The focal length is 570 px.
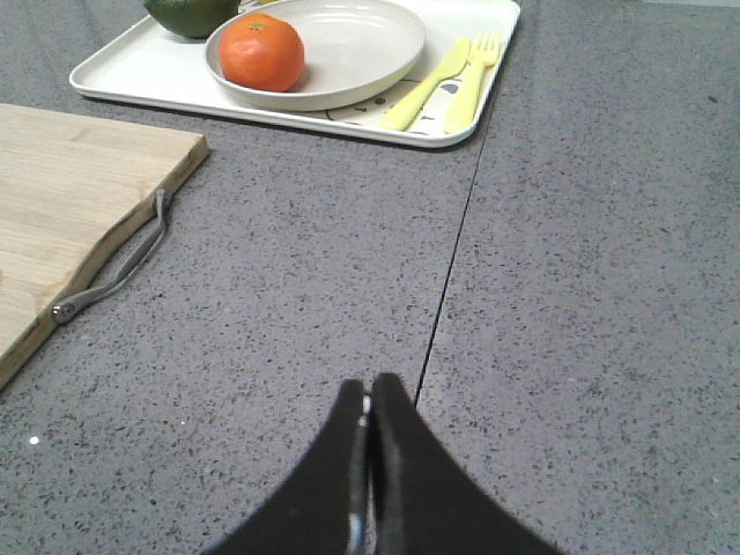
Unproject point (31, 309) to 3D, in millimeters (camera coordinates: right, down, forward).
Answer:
(-188, 25, 323)

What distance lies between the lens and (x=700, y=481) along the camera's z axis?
0.823ft

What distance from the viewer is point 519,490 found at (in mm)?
252

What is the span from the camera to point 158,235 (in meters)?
0.379

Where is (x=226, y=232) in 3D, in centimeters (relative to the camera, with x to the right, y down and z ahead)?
(-9.4, -2.1, 38.3)

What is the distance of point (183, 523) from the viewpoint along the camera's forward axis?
252 millimetres

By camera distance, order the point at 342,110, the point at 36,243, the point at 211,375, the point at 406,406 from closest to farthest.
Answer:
the point at 406,406 < the point at 211,375 < the point at 36,243 < the point at 342,110

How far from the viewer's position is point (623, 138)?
432mm

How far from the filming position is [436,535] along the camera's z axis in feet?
0.207

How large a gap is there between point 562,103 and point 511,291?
0.709ft

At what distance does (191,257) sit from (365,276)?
0.116m

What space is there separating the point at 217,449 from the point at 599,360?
0.197 metres

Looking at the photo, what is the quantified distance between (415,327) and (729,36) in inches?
17.88

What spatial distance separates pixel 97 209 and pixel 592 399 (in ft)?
1.062

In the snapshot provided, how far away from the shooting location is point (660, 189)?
0.389 metres

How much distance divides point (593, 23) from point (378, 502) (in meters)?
0.595

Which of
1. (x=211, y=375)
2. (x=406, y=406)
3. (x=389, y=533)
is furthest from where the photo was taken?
(x=211, y=375)

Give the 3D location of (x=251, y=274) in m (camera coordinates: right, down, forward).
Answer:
(-0.072, 0.007, 0.355)

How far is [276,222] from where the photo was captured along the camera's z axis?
0.387m

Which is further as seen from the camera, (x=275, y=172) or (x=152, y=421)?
(x=275, y=172)

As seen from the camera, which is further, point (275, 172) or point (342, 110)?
point (342, 110)

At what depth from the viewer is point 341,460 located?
82 mm

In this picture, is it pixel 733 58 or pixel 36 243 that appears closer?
pixel 36 243
